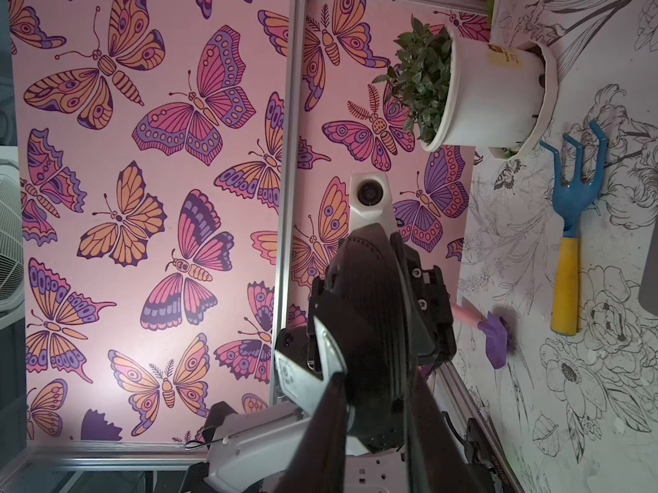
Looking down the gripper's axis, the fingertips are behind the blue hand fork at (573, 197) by 10.4 in.
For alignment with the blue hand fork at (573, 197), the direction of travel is right.
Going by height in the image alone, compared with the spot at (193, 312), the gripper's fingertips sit lower.
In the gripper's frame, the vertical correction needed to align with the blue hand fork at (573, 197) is 2.2 in down.
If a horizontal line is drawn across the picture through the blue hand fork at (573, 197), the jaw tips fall below it.
